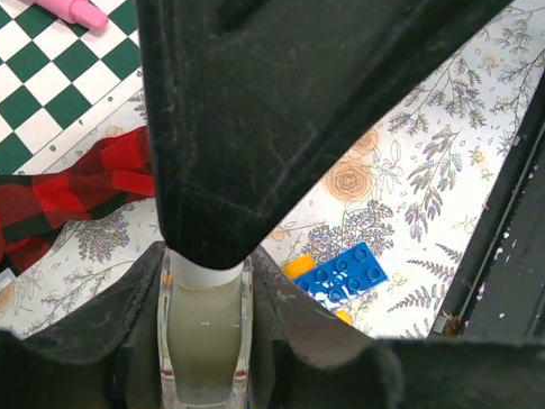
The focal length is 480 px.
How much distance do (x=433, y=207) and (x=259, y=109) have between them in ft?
1.246

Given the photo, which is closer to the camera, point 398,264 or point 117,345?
point 117,345

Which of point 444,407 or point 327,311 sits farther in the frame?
point 327,311

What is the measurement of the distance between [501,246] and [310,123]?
1.277ft

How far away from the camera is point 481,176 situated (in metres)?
0.430

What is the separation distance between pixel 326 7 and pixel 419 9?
12 millimetres

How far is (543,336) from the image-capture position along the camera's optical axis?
0.392 m

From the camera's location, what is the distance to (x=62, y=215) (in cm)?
37.5

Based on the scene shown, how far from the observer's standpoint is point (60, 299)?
400mm

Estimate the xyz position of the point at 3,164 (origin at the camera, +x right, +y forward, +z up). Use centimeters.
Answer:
(-25.8, 43.5, 3.8)

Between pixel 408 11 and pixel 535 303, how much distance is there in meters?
0.395

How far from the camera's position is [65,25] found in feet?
1.574

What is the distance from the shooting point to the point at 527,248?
1.349ft

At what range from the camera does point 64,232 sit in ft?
1.367

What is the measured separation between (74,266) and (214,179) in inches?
14.83

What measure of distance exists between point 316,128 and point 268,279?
52mm

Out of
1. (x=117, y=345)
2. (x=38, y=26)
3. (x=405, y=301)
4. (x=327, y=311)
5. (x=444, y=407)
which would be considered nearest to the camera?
(x=444, y=407)

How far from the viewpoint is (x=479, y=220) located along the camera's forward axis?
420 millimetres

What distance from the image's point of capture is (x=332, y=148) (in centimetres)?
7.1

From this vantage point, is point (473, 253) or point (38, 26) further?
point (38, 26)

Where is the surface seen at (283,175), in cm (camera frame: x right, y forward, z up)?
(0.1, 7.4, 0.4)

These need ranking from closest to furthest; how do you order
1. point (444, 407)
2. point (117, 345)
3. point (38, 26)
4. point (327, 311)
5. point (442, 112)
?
point (444, 407) < point (117, 345) < point (327, 311) < point (442, 112) < point (38, 26)

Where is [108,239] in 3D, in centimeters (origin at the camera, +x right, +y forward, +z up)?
(-14.6, 41.5, -3.1)
